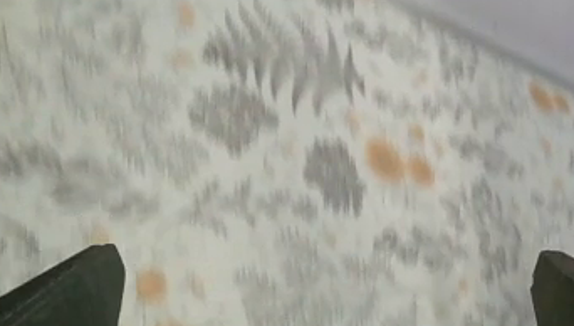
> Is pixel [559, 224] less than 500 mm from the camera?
No.
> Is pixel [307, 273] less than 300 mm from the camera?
No.
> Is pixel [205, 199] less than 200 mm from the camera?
No.
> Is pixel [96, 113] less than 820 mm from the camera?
Yes.
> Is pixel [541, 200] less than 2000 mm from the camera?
Yes.
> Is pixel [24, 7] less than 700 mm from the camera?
Yes.
